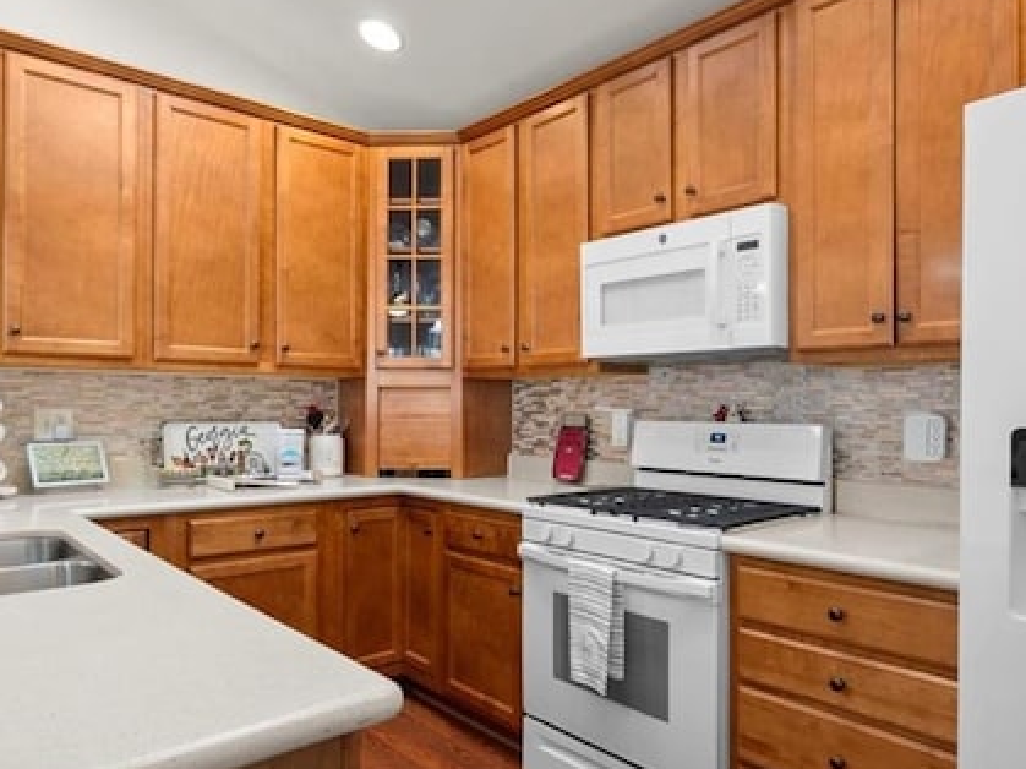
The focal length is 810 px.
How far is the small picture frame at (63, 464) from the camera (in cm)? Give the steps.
Edge pixels: (27, 466), (108, 460)
Real size ≈ 30.1 cm
Size in pixels = √((108 − 27)² + (466 − 460)²) = 81 px
Distance from the camera = focal length × real size ÷ size in pixels = 810 × 30.1 ÷ 81 = 301.0 cm
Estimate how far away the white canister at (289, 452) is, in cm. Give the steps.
Edge pixels: (290, 427), (292, 477)
Real size ≈ 21.4 cm
Size in pixels = √((292 − 290)² + (477 − 427)²) = 50 px
Distance from the camera = focal length × real size ÷ size in pixels = 810 × 21.4 ÷ 50 = 346.7 cm
